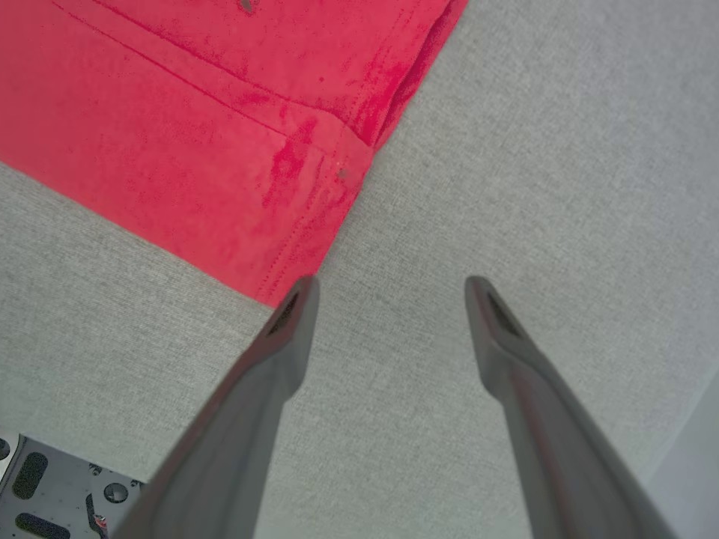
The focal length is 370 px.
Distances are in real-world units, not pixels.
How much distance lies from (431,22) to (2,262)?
0.224 m

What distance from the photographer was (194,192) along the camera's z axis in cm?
17.0

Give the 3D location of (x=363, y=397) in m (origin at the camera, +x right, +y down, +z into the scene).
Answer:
(0.002, 0.070, 0.204)

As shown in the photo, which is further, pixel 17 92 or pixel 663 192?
pixel 663 192

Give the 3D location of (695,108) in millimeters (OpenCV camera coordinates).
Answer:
(205, -99, 203)

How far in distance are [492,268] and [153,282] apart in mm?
170

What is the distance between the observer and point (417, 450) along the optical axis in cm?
21.5

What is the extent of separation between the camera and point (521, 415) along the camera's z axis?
0.230ft

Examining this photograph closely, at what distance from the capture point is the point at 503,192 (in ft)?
0.622

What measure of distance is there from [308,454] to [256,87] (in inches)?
7.48

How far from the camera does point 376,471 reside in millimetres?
216

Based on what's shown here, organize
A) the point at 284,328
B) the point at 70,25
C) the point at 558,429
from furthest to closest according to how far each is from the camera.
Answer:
the point at 70,25, the point at 284,328, the point at 558,429

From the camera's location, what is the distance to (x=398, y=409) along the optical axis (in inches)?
8.18

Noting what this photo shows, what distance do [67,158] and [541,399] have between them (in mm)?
201

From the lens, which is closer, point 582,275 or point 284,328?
point 284,328

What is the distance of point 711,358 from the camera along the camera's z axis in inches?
9.42

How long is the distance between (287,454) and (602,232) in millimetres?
219

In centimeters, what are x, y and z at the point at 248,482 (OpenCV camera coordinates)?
(-1.9, 3.7, 6.5)

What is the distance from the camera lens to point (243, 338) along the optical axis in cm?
19.0

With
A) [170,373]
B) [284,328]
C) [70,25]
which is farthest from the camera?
[170,373]

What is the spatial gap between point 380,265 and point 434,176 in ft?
0.173

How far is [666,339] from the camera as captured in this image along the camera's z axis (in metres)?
0.226

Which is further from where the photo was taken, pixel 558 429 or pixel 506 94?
pixel 506 94
